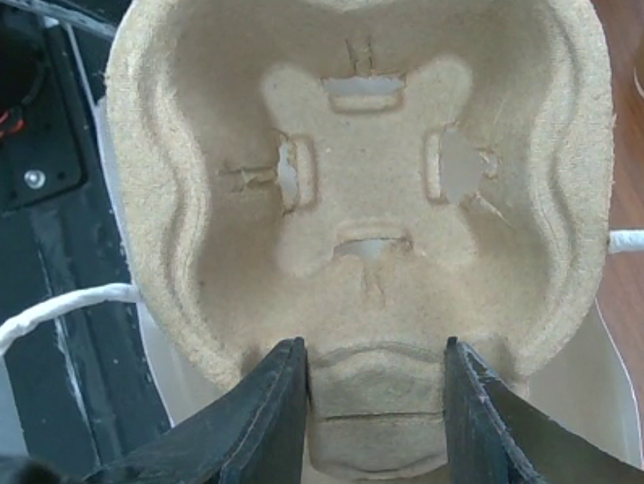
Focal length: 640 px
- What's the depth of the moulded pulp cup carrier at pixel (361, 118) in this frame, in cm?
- 16.5 centimeters.
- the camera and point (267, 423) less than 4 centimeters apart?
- No.
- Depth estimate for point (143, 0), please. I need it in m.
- 0.134 meters.
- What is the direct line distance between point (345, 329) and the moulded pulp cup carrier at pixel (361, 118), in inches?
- 2.1 inches.
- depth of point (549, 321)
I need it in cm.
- 13.5 centimeters.
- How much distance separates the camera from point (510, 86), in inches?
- 5.6 inches.
